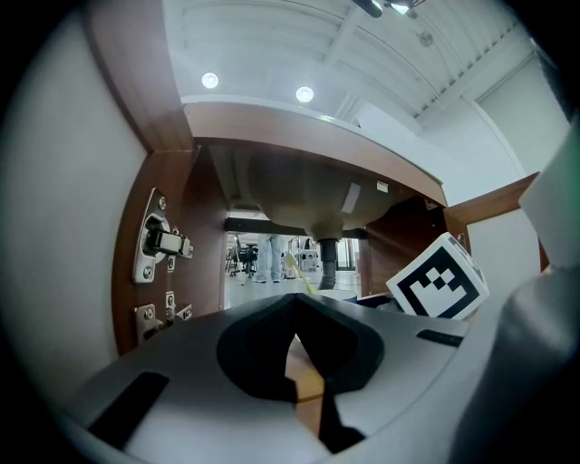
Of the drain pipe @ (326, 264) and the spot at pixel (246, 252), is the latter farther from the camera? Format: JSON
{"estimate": true}
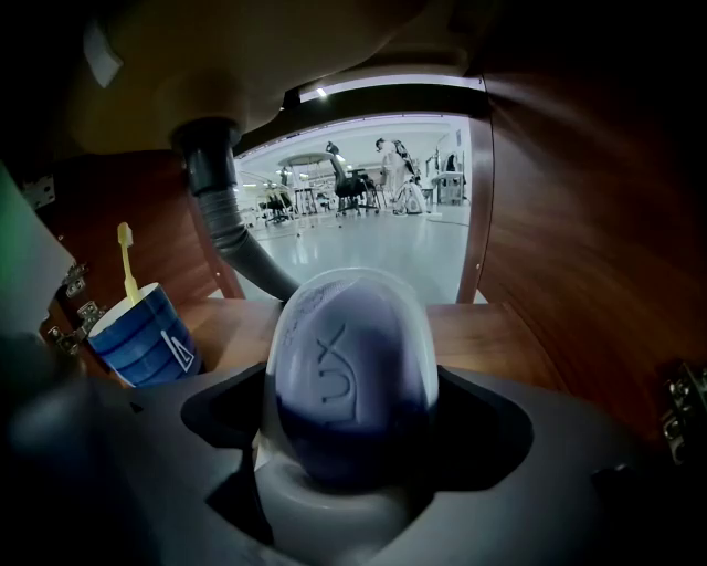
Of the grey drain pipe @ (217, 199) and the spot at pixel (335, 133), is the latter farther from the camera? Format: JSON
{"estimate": true}
